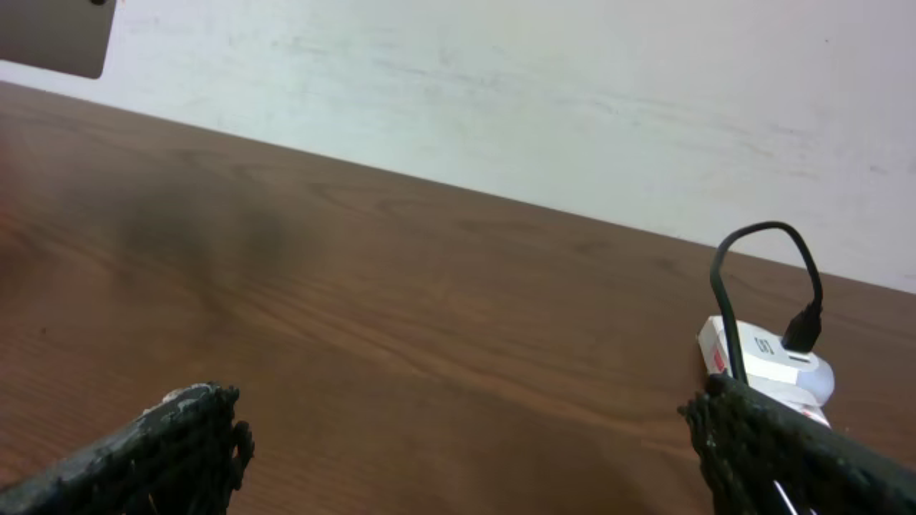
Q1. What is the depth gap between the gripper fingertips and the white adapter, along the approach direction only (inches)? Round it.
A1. 7

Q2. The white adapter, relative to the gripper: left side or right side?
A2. right

